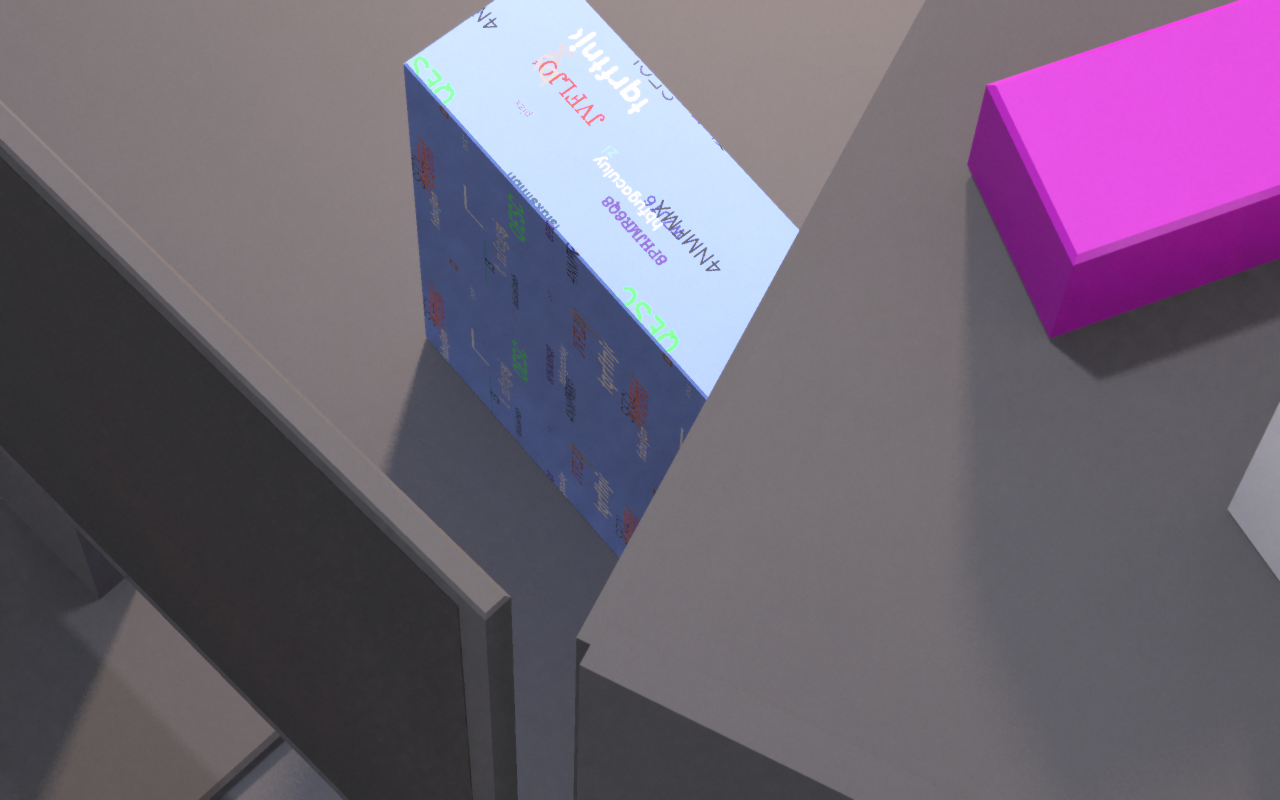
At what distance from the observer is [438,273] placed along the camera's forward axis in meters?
1.21

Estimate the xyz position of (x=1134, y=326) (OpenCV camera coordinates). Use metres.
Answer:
(0.110, -0.016, 0.756)

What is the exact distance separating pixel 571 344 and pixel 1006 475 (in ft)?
1.32

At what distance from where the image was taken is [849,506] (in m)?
0.74

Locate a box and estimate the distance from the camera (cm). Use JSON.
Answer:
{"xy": [580, 246], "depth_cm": 106.4}

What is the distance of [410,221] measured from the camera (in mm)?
1301

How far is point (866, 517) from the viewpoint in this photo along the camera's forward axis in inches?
28.99

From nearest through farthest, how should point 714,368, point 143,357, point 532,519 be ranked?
point 143,357, point 714,368, point 532,519

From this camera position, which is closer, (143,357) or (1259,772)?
(1259,772)

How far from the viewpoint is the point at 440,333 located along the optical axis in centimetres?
126.0

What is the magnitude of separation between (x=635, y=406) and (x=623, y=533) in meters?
0.12

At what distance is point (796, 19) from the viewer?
1.34 m

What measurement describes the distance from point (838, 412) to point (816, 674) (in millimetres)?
61

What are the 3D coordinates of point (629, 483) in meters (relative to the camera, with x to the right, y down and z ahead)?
(-0.004, 0.029, 1.174)

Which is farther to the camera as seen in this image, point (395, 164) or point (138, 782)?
point (395, 164)

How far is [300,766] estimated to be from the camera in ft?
3.98

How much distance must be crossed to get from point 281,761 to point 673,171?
28.1cm

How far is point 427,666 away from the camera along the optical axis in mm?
838
